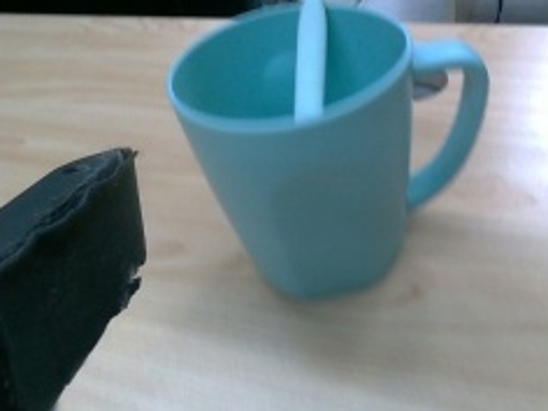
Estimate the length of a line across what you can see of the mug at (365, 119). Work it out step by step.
Actual span ≈ 10.6 cm
Edges: (217, 194), (481, 62)
Span in pixels = sqrt((481 - 217)^2 + (194 - 62)^2) = 295 px
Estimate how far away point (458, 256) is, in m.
0.22
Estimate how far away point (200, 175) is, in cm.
28.9
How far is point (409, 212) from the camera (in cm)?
22.7
